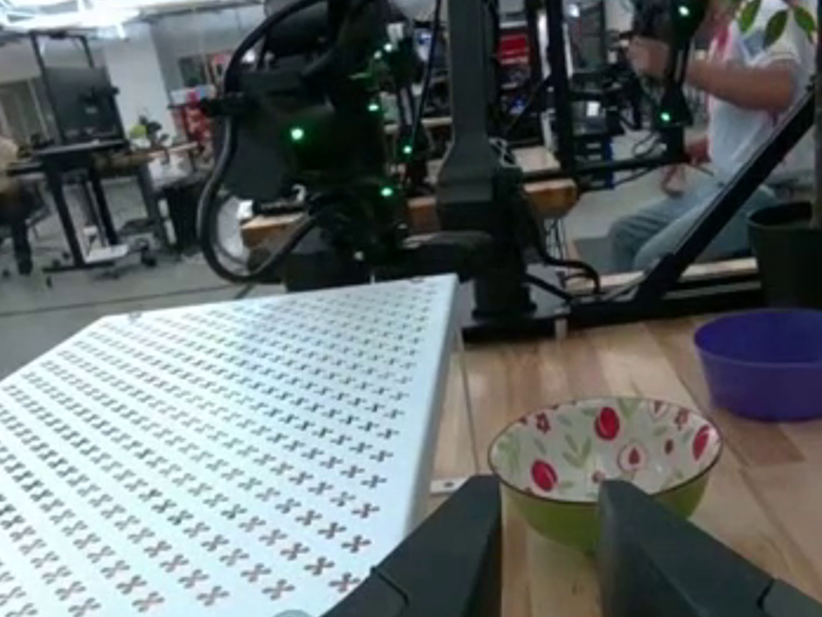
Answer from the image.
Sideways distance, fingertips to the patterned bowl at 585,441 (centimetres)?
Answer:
Right by 4.1 centimetres
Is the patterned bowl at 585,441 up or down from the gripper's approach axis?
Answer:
Down
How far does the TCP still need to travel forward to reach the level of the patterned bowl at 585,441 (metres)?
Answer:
0.308 metres
